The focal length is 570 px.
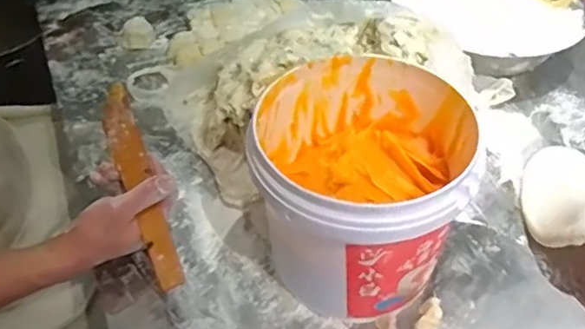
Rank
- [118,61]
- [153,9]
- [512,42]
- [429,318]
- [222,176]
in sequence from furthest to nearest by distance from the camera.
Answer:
[153,9] > [118,61] > [512,42] > [222,176] > [429,318]

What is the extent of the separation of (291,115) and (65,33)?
0.563 meters

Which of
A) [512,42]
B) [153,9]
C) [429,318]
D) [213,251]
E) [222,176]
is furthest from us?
[153,9]

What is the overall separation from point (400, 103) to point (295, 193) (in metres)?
0.196

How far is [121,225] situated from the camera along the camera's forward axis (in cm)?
57.6

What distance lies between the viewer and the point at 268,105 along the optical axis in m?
0.543

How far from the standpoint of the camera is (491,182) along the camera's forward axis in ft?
2.299

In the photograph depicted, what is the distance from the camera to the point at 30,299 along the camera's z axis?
0.728 meters

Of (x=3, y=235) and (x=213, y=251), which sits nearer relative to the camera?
(x=213, y=251)

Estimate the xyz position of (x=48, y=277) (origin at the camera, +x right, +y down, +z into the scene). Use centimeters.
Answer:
(-24.2, 11.2, 56.6)

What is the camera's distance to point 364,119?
0.604 m

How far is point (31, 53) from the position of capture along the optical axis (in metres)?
1.687

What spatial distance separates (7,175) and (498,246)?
60.5 cm

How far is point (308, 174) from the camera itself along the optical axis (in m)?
0.582

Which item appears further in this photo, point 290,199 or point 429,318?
point 429,318

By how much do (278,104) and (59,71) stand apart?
18.51 inches

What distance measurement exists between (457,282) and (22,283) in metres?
0.442

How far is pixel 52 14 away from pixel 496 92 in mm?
747

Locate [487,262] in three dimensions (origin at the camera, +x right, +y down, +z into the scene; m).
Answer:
(0.212, 0.107, 0.617)

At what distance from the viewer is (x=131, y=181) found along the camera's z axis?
24.26 inches

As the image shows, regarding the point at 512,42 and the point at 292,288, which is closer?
the point at 292,288

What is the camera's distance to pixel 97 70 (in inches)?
34.58

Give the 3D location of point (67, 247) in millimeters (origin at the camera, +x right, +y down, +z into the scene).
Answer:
(-223, 83, 567)
